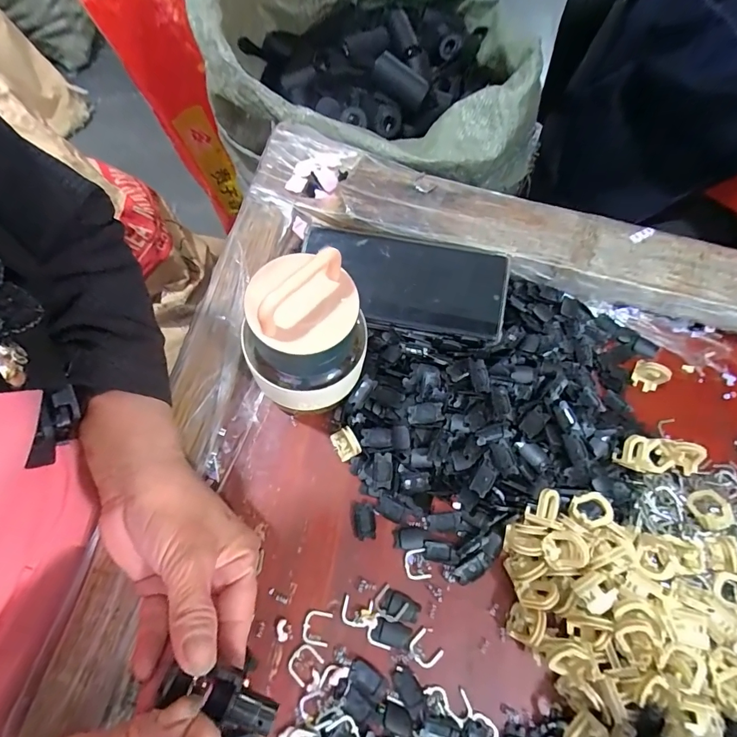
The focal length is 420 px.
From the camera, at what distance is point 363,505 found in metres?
0.29

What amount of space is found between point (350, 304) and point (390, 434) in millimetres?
108

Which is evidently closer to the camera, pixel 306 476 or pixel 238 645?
pixel 238 645

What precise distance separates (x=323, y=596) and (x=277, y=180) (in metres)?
0.33

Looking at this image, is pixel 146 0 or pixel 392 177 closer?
pixel 392 177

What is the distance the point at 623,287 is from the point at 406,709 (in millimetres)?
339

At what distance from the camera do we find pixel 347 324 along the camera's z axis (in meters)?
0.22

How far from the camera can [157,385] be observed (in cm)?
25.4

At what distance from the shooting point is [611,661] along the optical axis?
0.25m

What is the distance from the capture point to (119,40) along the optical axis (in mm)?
592

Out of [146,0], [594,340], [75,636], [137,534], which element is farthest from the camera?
[146,0]

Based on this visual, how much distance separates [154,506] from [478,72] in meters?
0.60

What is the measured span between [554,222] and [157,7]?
653 mm

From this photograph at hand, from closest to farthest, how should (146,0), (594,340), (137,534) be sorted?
1. (137,534)
2. (594,340)
3. (146,0)

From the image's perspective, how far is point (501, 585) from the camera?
0.922ft

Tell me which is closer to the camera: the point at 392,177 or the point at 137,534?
the point at 137,534

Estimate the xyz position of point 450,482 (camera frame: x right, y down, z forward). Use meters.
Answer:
(0.056, 0.078, 0.286)

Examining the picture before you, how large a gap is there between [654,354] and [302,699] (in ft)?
1.20

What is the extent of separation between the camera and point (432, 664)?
261mm

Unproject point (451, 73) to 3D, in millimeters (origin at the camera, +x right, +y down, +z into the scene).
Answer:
(108, -381, 539)

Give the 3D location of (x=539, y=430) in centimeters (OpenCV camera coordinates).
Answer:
(11.8, 4.3, 28.8)

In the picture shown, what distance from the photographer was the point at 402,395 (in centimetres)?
29.6

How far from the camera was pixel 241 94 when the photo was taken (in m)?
0.40
